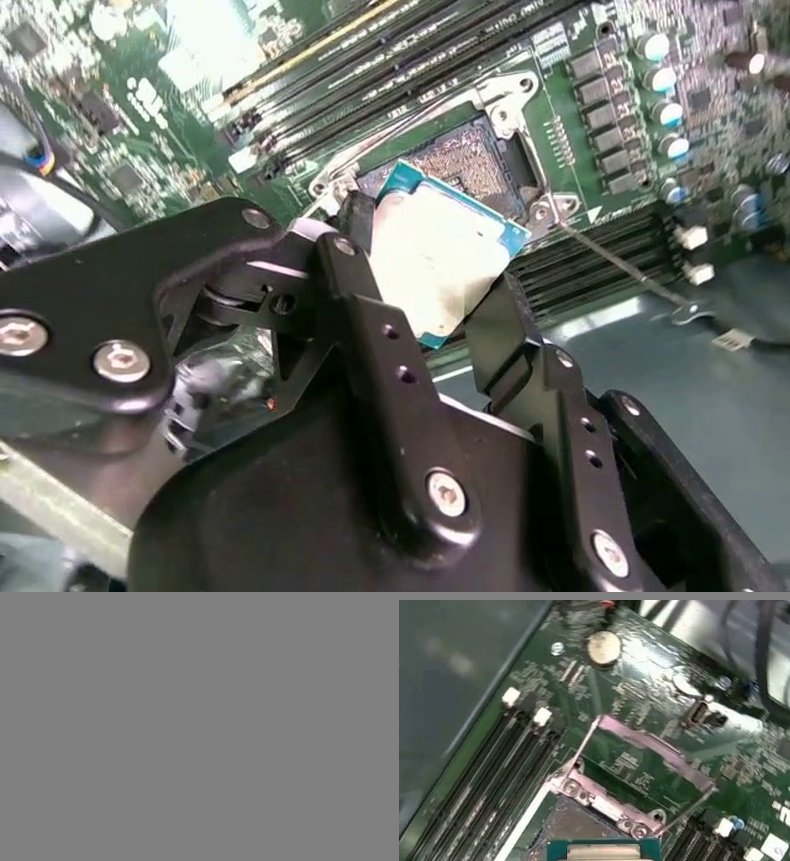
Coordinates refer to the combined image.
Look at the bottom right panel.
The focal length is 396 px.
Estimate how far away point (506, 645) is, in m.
0.21
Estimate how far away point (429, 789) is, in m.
0.23
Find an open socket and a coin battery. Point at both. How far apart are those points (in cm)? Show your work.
Open socket: pixel (564, 822), depth ~ 22.4 cm
Coin battery: pixel (603, 647), depth ~ 23.0 cm
Difference in the image plane ~ 10.3 cm
Depth difference = 23.0 - 22.4 = 0.6 cm
Distance = sqrt(difference in the image plane**2 + depth difference**2) = sqrt(10.3**2 + 0.6**2) = 10.3 cm
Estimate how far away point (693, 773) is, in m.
0.23
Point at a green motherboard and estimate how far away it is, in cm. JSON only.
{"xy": [782, 766], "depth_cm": 23.1}
